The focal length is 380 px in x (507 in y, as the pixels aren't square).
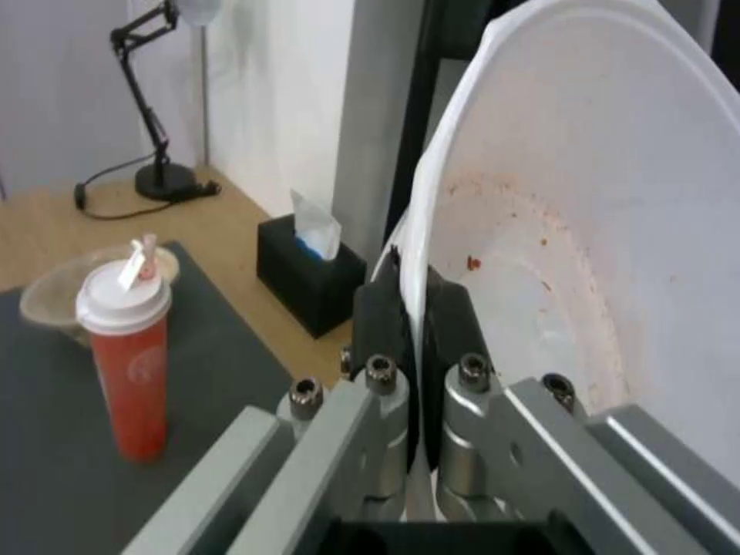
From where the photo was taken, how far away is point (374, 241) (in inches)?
39.71

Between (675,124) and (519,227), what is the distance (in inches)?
2.95

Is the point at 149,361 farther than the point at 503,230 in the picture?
Yes

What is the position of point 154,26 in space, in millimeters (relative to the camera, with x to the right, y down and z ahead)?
(-542, -471, 931)

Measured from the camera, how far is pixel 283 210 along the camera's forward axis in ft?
3.190

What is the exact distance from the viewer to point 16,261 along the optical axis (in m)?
0.665

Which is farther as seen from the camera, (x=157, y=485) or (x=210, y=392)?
(x=210, y=392)

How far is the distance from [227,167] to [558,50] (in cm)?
110.2

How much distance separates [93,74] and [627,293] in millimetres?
1495

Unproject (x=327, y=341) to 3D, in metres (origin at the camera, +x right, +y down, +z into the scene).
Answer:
(-0.081, 0.093, 0.713)

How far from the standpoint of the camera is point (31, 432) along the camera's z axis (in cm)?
47.5

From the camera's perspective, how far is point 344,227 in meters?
0.909

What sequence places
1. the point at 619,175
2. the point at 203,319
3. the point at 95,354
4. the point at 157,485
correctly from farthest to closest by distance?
1. the point at 203,319
2. the point at 157,485
3. the point at 95,354
4. the point at 619,175

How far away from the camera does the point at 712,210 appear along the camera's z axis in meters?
0.177

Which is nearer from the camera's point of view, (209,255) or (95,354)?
(95,354)

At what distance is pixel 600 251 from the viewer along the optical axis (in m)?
0.209

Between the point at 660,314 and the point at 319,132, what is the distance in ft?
2.405

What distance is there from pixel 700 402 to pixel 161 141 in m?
1.091

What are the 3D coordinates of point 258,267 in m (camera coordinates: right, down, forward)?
(-0.233, -0.015, 0.780)

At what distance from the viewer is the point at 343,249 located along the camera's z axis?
755 mm

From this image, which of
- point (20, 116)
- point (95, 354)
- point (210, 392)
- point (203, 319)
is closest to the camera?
point (95, 354)

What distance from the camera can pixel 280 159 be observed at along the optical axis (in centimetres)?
94.0

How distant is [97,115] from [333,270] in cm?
105.2
